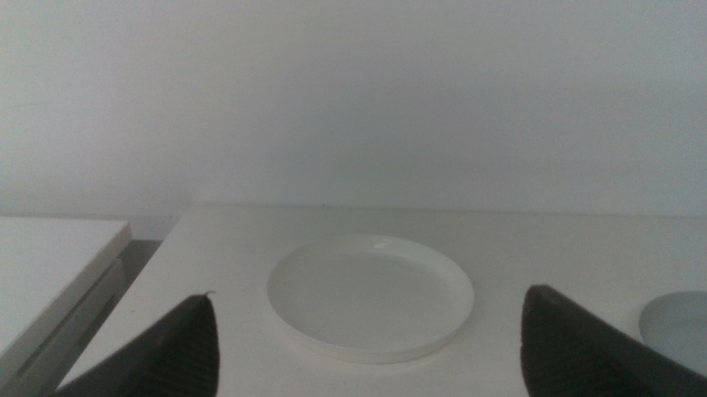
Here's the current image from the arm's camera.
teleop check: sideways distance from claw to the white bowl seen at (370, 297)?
Right by 13mm.
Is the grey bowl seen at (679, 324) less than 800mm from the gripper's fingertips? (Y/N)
Y.
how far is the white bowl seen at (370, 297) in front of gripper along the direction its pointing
310mm.
